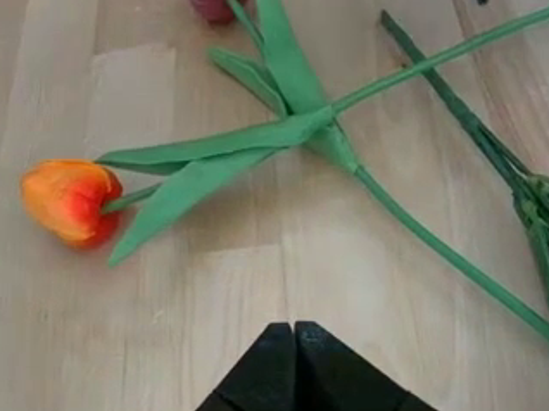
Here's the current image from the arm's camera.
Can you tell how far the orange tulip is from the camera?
approximately 9.1 in
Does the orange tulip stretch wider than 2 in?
nope
